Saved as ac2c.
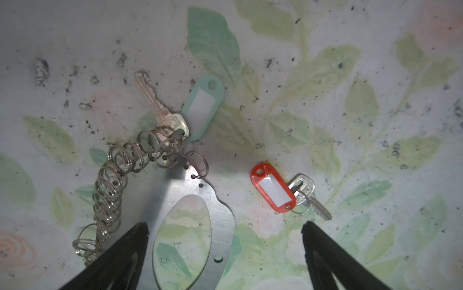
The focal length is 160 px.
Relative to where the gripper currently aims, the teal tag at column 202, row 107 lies 16mm left and 53mm up.
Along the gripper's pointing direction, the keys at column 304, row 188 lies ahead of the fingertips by 46mm.
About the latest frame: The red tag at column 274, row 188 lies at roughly 136mm from the camera.
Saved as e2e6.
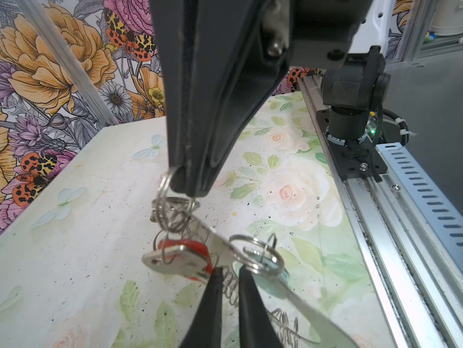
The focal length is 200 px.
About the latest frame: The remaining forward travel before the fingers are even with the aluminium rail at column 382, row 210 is 161mm.
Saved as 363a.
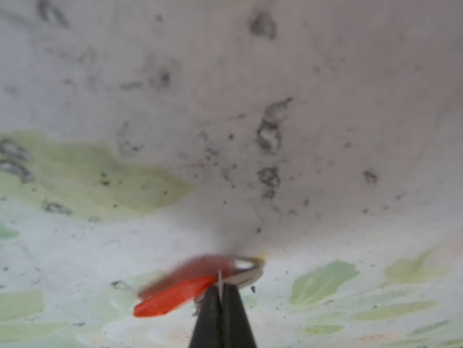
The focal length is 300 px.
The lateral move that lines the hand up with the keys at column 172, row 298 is 18mm left.
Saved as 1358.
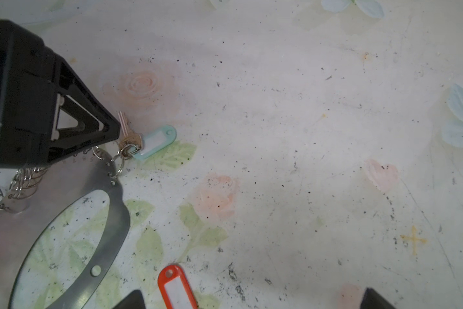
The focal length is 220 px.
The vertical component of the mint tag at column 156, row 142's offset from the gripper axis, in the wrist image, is 14mm up.
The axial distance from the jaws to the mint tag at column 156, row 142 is 162mm.
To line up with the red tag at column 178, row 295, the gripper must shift left.
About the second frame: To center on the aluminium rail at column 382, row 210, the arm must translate right.
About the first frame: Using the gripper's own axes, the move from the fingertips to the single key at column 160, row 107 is 47mm left, 53mm up and 58mm forward.
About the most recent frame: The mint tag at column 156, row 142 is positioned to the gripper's left.
